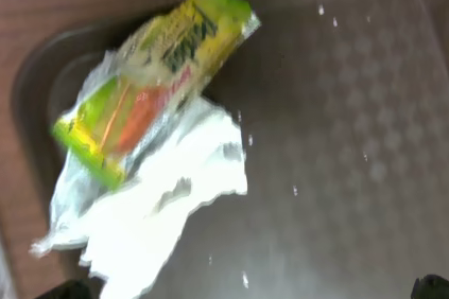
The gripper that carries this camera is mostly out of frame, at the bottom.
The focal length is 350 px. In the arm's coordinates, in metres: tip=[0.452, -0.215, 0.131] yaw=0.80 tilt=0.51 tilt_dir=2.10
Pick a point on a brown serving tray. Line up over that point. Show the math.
Brown serving tray: at (379, 206)
Spot straight below the gripper: (218, 231)
Error right in the picture: about 0.113 m
Error up in the picture: about 0.017 m
Picture right, in the arm's axes = (cos(yaw), sin(yaw)) = (cos(0.80), sin(0.80)) = (0.697, 0.717)
Picture up, in the arm's axes = (-sin(yaw), cos(yaw)) = (-0.717, 0.697)
Move = error right * picture right + error up * picture up = 0.113 * (0.697, 0.717) + 0.017 * (-0.717, 0.697) = (0.067, 0.093) m
Goal = tip + move = (0.452, -0.215) + (0.067, 0.093) = (0.519, -0.122) m
Length of the move = sqrt(0.067^2 + 0.093^2) = 0.115 m
Lined up to begin with (within 0.02 m)? 0.115 >= 0.02, so no
